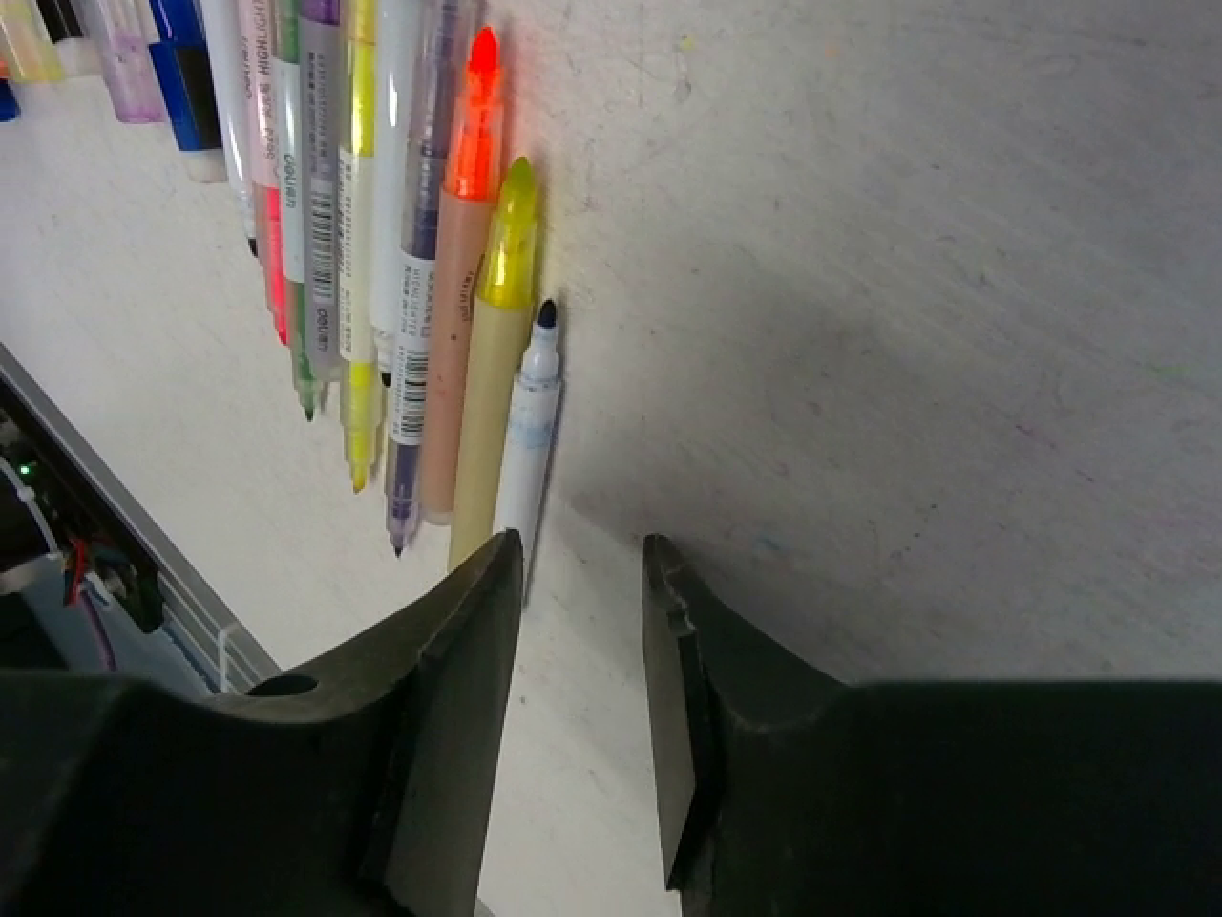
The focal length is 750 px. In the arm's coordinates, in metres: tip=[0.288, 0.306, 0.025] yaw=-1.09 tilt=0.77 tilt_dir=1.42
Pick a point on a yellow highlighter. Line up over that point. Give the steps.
Yellow highlighter: at (506, 277)
Spot straight below the gripper: (610, 532)
Error right in the image ~ -0.015 m
Error up in the image ~ 0.053 m
Image right, in the arm's axes = (cos(yaw), sin(yaw)) = (cos(-1.09), sin(-1.09)) = (0.462, -0.887)
Image up, in the arm's axes = (-sin(yaw), cos(yaw)) = (0.887, 0.462)
Move = error right * image right + error up * image up = -0.015 * (0.462, -0.887) + 0.053 * (0.887, 0.462) = (0.040, 0.038) m
Goal = tip + move = (0.288, 0.306) + (0.040, 0.038) = (0.328, 0.344) m
Distance to move = sqrt(0.040**2 + 0.038**2) = 0.055 m
Lined up already (within 0.02 m)? 0.055 >= 0.02, so no
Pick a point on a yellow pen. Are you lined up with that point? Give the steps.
Yellow pen: at (363, 386)
Spot straight below the gripper: (610, 532)
Error right in the image ~ -0.070 m
Error up in the image ~ 0.019 m
Image right, in the arm's axes = (cos(yaw), sin(yaw)) = (cos(-1.09), sin(-1.09)) = (0.462, -0.887)
Image up, in the arm's axes = (-sin(yaw), cos(yaw)) = (0.887, 0.462)
Move = error right * image right + error up * image up = -0.070 * (0.462, -0.887) + 0.019 * (0.887, 0.462) = (-0.015, 0.071) m
Goal = tip + move = (0.288, 0.306) + (-0.015, 0.071) = (0.273, 0.377) m
Distance to move = sqrt((-0.015)**2 + 0.071**2) = 0.073 m
Lined up (within 0.02 m)? 0.073 >= 0.02, so no
